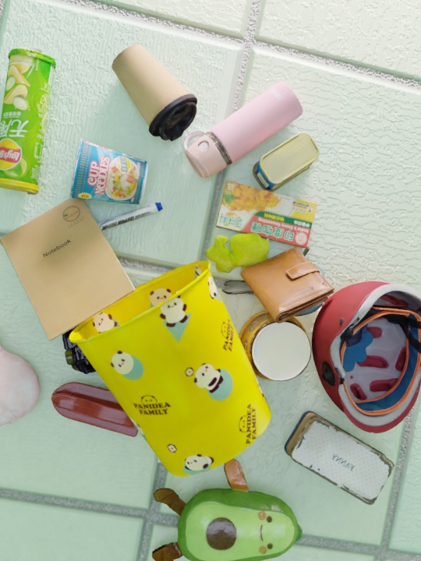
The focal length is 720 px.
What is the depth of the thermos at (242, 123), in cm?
116.6
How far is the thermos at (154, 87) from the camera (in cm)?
113.6
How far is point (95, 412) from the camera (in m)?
1.10
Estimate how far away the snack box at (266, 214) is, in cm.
118.6
